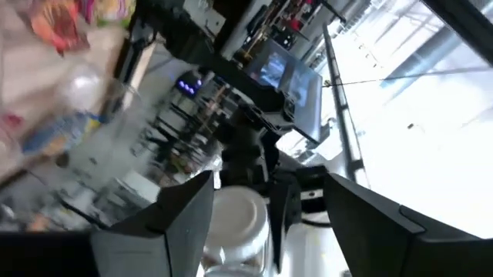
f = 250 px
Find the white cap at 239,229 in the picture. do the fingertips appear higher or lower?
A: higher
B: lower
A
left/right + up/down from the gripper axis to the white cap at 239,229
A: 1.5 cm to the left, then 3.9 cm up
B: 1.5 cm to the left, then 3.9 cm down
B
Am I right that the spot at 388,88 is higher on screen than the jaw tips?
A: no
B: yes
B
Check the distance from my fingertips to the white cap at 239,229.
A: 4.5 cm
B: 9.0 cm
A
